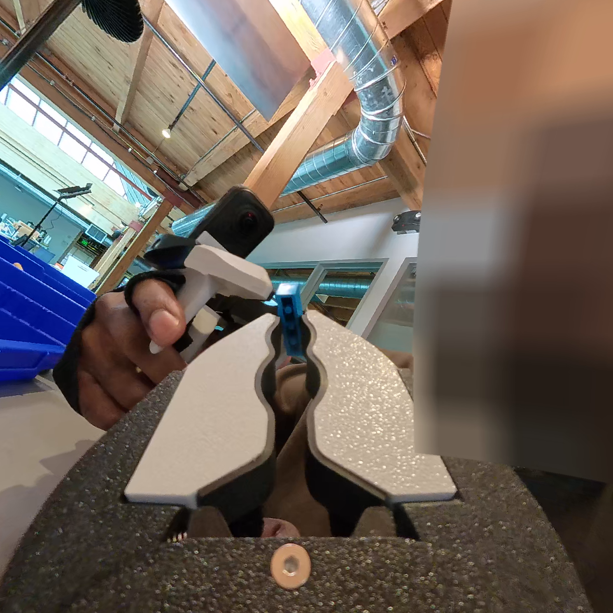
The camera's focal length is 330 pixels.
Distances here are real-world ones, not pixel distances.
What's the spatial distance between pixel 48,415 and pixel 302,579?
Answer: approximately 15.2 inches
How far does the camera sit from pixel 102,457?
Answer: approximately 2.6 inches
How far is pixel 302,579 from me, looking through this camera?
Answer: approximately 1.8 inches
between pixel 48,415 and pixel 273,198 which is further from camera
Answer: pixel 273,198
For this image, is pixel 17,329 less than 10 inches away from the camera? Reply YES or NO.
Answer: NO
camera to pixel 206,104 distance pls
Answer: approximately 167.5 inches
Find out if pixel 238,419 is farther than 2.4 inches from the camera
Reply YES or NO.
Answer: YES
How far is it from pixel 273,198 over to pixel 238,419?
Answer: approximately 81.3 inches
